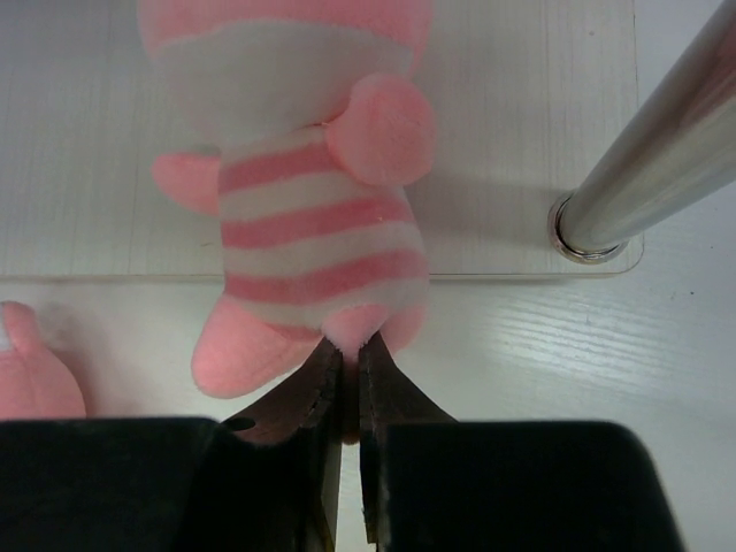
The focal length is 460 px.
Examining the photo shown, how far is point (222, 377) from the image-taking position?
0.452 ft

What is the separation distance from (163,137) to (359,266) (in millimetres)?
150

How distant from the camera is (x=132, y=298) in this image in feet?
0.964

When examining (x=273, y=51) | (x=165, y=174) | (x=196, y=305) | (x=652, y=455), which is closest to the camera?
(x=273, y=51)

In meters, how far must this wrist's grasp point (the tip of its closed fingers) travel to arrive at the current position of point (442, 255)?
0.060

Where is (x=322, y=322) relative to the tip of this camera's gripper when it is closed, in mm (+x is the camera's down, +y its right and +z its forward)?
(-7, -9, -17)

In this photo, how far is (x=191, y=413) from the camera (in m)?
0.277

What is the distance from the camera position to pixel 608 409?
22.8cm

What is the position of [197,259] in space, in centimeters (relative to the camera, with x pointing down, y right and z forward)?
(-0.9, -8.1, 21.3)

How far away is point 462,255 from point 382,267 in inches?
2.55

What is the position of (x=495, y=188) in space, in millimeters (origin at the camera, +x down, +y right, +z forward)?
(-38, 52, 187)

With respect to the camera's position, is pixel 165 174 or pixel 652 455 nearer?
pixel 165 174

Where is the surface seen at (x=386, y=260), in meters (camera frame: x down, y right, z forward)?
(-0.006, 0.005, 0.133)

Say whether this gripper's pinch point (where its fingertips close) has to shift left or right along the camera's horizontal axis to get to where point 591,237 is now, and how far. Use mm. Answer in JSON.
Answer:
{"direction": "right", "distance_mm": 81}

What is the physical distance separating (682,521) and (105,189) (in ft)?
1.073

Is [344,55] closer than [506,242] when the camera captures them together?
Yes

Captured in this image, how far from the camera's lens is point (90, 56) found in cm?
23.9

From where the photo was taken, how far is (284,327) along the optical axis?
0.453ft

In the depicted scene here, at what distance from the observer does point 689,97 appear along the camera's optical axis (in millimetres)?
75

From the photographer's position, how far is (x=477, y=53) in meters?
0.194

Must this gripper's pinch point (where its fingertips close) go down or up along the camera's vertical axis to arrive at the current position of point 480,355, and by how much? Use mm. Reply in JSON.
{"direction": "down", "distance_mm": 22}

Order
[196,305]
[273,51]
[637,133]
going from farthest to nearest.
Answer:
[196,305]
[273,51]
[637,133]

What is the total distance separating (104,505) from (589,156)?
0.641ft

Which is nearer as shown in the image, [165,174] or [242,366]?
[242,366]

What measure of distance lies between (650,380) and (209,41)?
24.1 cm

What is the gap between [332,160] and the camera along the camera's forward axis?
0.440 ft

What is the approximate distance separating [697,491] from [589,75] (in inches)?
7.88
